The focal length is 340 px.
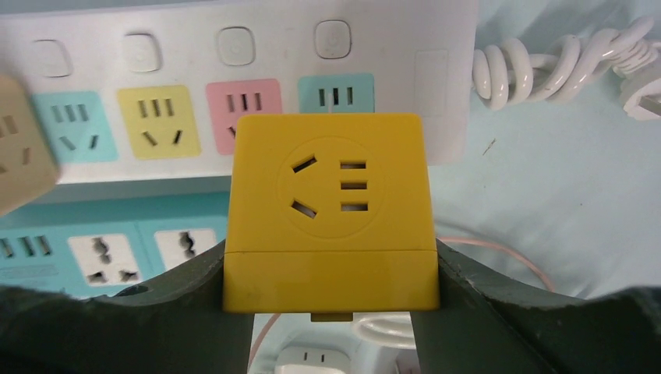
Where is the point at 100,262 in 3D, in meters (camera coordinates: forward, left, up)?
(0.187, 0.131, -0.042)

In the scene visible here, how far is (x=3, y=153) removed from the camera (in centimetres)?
13.7

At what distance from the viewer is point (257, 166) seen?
0.096 m

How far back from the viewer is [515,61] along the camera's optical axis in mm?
158

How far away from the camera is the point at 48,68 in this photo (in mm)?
146

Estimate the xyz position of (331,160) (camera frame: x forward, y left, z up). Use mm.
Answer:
(97, 0, 8)

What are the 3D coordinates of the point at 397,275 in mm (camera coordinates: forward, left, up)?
(87, -17, -23)

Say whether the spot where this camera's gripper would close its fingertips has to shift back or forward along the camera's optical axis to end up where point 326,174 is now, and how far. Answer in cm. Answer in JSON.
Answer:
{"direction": "back", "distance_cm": 5.4}

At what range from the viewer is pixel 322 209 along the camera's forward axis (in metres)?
0.092

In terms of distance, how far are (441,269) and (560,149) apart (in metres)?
0.147

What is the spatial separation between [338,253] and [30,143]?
15.4 cm

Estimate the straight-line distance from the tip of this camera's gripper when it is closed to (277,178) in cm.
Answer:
6.0

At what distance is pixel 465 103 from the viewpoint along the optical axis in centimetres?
15.1

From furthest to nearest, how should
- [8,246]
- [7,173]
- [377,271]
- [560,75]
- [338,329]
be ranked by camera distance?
[338,329]
[8,246]
[560,75]
[7,173]
[377,271]

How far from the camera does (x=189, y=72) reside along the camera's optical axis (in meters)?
0.147

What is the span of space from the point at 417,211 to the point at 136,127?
5.37 inches

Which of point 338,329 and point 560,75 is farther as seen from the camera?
point 338,329

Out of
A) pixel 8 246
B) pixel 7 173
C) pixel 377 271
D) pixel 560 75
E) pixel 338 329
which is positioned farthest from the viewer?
pixel 338 329

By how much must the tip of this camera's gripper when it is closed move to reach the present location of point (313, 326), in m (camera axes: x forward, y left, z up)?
(0.094, 0.014, -0.083)

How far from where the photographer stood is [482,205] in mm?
204

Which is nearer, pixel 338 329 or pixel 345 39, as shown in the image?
pixel 345 39

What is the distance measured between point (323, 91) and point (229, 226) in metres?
0.082

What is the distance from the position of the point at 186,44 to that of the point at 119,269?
0.131m

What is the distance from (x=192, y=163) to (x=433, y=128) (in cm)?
11.6

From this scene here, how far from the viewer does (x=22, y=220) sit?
0.611ft

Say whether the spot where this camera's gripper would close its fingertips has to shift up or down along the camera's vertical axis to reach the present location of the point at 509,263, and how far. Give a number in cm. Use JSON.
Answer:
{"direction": "down", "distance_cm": 3.3}

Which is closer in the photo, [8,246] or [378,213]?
[378,213]
